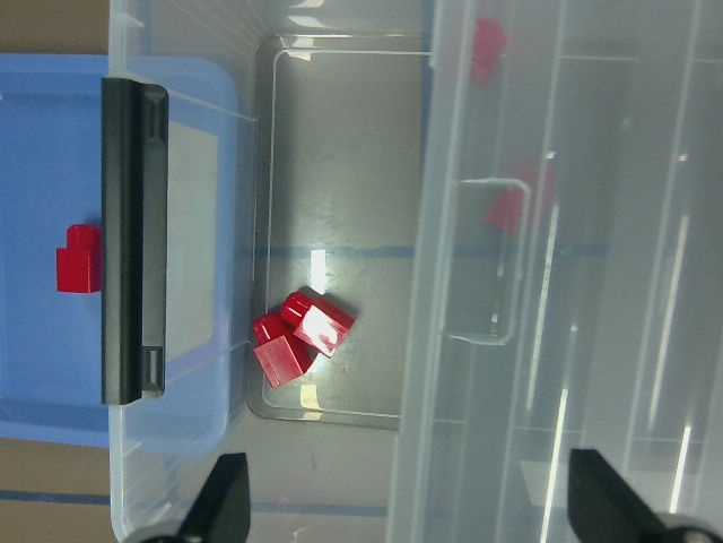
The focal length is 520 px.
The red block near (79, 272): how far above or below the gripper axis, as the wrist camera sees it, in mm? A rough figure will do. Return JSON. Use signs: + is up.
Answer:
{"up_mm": 28}
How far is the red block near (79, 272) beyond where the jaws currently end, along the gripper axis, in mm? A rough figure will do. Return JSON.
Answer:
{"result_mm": 276}
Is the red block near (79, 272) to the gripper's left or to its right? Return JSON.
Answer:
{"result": "left"}
